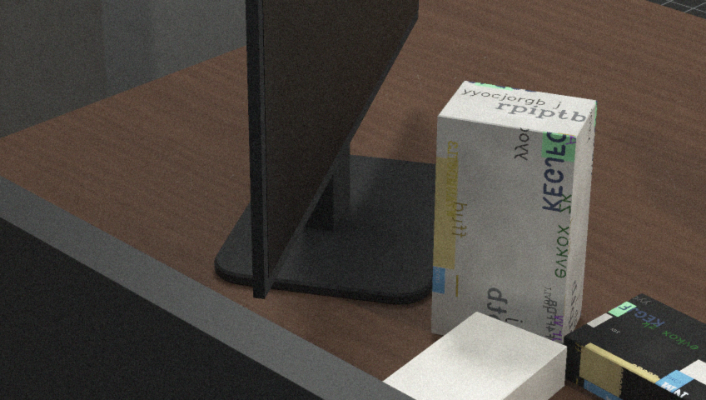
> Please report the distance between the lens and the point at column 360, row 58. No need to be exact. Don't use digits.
One hundred thirty-five centimetres
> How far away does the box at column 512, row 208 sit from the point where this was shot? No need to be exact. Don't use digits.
One hundred nineteen centimetres
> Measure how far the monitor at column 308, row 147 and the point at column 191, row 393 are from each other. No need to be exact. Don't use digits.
Sixty-three centimetres
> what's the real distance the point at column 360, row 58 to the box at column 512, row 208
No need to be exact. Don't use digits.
Twenty-two centimetres
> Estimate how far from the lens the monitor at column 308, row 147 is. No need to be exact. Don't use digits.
One hundred twenty-two centimetres
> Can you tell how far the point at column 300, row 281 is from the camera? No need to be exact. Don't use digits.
One hundred thirty-one centimetres
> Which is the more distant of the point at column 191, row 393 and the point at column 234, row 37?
The point at column 234, row 37
